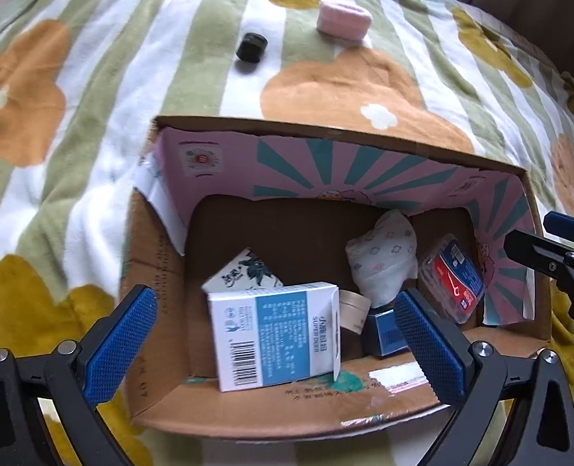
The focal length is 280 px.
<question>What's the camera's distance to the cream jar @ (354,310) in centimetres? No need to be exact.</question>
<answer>Roughly 21 cm</answer>
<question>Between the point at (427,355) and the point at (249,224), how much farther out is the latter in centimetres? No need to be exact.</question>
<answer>Roughly 15 cm</answer>
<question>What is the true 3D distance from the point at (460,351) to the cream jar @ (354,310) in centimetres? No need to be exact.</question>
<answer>Roughly 15 cm</answer>
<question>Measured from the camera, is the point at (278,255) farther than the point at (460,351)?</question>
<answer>Yes</answer>
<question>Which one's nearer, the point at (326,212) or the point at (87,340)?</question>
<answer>The point at (87,340)</answer>
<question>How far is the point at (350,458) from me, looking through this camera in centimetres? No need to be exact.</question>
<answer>Roughly 18 cm</answer>
